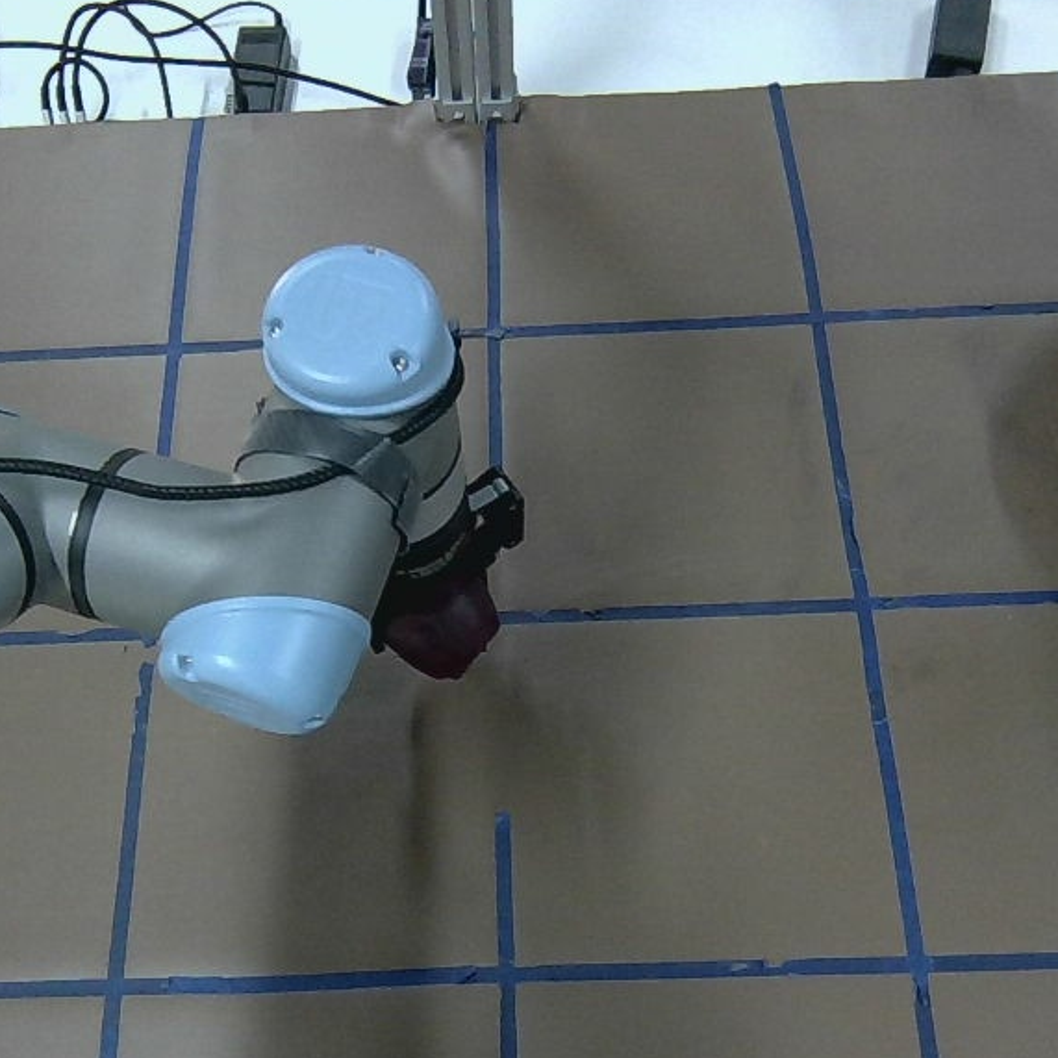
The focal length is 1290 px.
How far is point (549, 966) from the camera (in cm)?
78.5
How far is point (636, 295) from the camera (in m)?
0.990
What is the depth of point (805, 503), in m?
0.907
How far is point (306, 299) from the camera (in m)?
0.522
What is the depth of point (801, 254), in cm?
99.4
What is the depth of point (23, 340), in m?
1.003
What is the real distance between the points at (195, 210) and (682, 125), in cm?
40.1
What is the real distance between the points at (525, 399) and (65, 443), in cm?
47.5
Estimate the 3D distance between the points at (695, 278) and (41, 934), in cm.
66.2
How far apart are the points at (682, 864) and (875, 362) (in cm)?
40.7
